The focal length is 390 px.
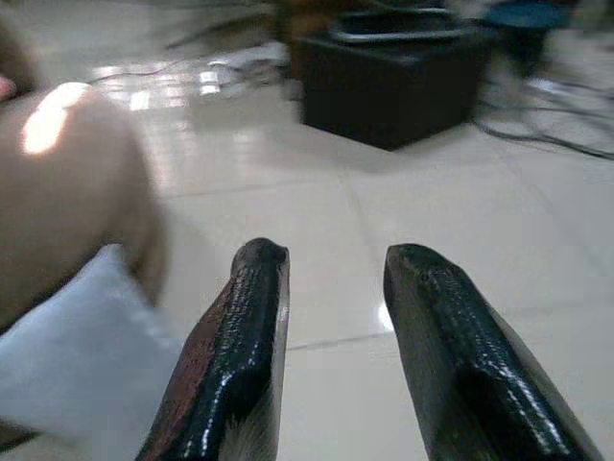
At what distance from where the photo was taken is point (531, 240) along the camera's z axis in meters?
0.940

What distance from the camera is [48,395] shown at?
0.471 metres

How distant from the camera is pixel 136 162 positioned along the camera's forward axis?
818 millimetres

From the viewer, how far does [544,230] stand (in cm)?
96.0

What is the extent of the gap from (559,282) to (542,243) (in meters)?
0.108

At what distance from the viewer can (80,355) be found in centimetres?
49.3

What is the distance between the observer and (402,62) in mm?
984

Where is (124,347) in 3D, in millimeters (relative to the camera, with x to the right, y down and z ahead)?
(-252, 166, 537)

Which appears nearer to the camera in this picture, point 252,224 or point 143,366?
point 143,366

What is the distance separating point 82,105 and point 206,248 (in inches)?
15.98

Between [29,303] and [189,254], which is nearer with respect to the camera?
[29,303]

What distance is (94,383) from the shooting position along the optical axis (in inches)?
19.72

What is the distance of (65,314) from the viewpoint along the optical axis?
49.3cm

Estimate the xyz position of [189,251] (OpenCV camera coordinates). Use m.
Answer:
(-0.288, 0.060, 0.955)

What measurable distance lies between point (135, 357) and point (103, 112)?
1.756ft

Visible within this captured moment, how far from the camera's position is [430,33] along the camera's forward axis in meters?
1.039

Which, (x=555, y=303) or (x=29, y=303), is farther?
(x=555, y=303)

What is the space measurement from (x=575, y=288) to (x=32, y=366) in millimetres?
997

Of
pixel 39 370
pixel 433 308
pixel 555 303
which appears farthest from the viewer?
pixel 555 303

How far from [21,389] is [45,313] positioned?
0.285ft

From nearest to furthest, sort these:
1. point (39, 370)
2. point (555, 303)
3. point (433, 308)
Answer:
1. point (433, 308)
2. point (39, 370)
3. point (555, 303)

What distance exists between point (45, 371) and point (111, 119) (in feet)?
1.759

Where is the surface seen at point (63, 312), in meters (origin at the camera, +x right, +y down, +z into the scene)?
(-0.308, 0.108, 0.493)
